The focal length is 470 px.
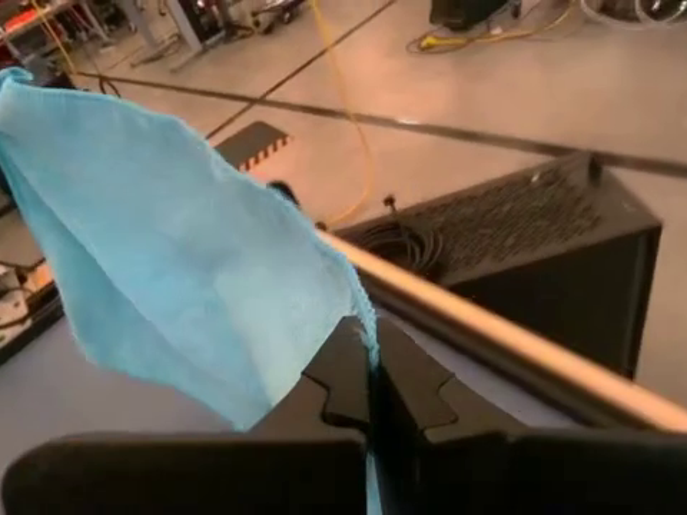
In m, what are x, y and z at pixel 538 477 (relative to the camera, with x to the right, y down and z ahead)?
(0.015, 0.017, 0.037)

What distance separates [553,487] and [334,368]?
0.044m

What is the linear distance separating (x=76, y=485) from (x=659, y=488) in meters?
0.044

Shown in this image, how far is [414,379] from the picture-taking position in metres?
0.074

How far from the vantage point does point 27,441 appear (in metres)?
0.468

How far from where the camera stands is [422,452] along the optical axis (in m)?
0.061

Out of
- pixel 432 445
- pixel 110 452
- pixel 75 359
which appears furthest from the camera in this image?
pixel 75 359

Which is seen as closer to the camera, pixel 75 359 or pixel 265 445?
pixel 265 445

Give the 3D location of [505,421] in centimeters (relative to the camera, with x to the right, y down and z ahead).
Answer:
(2.1, 2.2, 6.3)

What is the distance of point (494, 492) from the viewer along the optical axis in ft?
0.142

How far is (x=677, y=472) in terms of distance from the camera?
0.036m

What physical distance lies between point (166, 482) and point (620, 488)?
0.034m

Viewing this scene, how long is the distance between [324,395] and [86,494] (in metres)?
0.037

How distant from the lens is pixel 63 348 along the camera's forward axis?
1.866 ft

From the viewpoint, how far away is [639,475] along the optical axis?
36mm

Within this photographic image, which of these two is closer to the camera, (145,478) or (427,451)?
(145,478)

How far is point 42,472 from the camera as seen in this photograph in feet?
0.109

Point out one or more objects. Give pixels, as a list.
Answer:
- wooden rail (501, 339)
